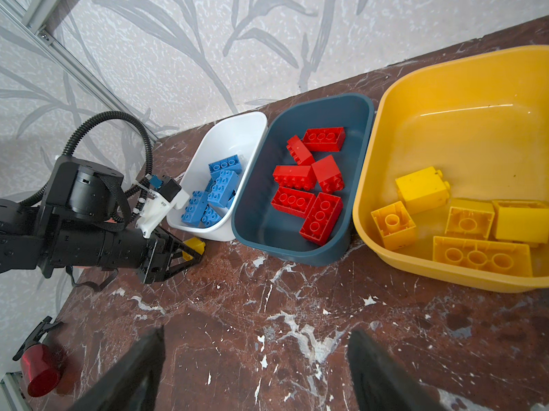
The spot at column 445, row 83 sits 316 mm from the camera.
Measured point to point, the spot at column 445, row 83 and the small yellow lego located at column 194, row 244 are 428 mm apart.
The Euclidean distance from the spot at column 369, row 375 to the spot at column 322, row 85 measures 541 mm.
